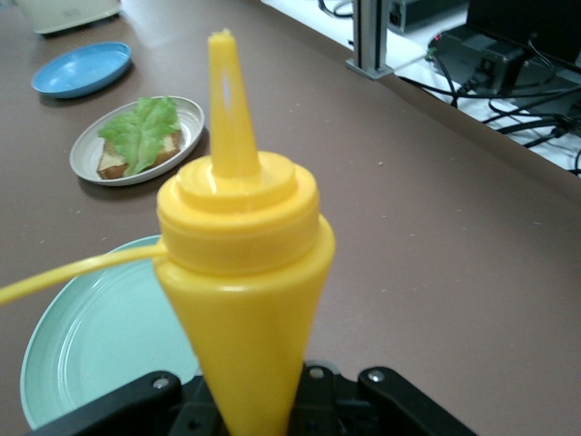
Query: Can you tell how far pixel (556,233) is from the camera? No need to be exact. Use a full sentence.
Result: The distance between the lens and pixel (556,233) is 33 cm.
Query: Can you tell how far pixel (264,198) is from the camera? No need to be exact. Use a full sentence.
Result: The distance between the lens and pixel (264,198) is 8 cm.
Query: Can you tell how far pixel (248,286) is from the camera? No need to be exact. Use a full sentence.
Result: The distance between the lens and pixel (248,286) is 8 cm.
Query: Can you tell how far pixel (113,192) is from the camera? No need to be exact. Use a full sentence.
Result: The distance between the lens and pixel (113,192) is 47 cm.
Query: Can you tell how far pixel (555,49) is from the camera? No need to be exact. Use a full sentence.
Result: The distance between the lens and pixel (555,49) is 42 cm.
